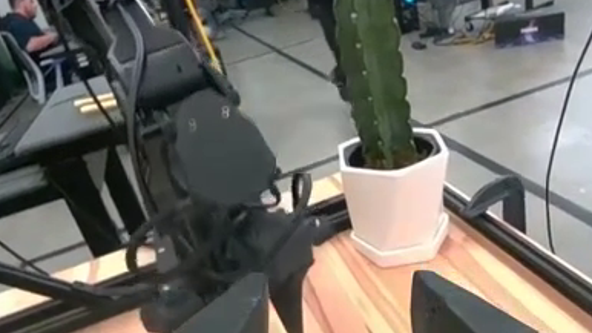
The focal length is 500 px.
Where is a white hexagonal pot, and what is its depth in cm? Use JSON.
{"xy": [394, 198], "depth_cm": 58.4}
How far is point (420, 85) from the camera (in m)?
3.905
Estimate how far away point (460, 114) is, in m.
3.238
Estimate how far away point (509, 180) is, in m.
0.676
